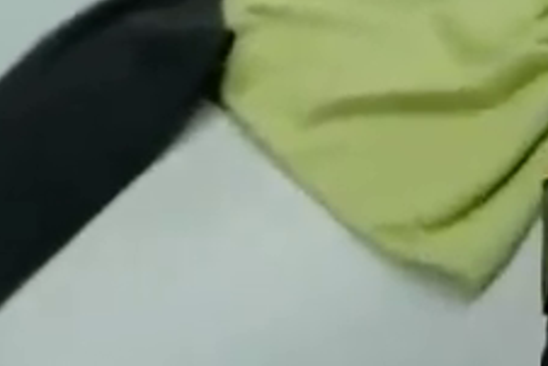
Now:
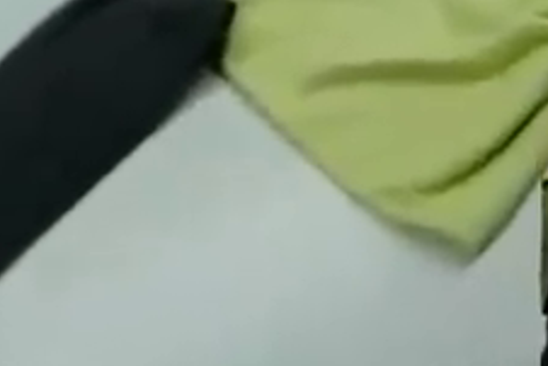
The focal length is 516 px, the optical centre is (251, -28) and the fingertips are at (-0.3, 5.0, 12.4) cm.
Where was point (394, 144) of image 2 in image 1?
[395, 177]
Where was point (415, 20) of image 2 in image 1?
[415, 49]
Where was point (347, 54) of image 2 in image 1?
[348, 85]
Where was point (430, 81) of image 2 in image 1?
[431, 111]
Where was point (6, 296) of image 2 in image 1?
[8, 321]
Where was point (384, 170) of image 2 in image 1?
[386, 205]
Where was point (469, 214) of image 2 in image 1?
[472, 250]
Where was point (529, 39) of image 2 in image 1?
[531, 67]
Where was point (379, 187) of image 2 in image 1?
[381, 223]
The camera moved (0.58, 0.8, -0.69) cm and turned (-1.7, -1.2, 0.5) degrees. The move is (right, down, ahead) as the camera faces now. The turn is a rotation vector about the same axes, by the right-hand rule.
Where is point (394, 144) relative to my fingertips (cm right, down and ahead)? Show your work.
Same point in image 1: (395, 177)
Lens distortion: too large to triangulate
Depth by eye ≈ 25.4 cm
Right of the camera ≈ 7.5 cm
Down from the camera ≈ 9.0 cm
From the fingertips = (right, down, depth) − fingertips = (7.5, 9.0, 25.4) − (-0.3, 5.0, 12.4) = (7.8, 4.0, 13.0) cm
Between the fingers? no
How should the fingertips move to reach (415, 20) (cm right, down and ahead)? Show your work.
Same point in image 1: (415, 49)
Lens distortion: small
With the camera's turn undone = (415, 49) rotated by (1.7, 1.2, -0.5) degrees = (427, 32)
Shift in x = 427 − 415 = 12 px
Pixels from centre = 427 − 251 = 176 px
Depth = (focal length × move right − pixels from centre × move ahead) / shift = (516 × 0.58 − 176 × (-0.69)) / 12 = (299.28 − (-121.44)) / 12 = 420.72 / 12 = 35.1 cm
Right of the camera ≈ 11.6 cm
Down from the camera ≈ 3.4 cm
From the fingertips = (right, down, depth) − fingertips = (11.6, 3.4, 35.1) − (-0.3, 5.0, 12.4) = (11.9, -1.6, 22.7) cm
Between the fingers? no
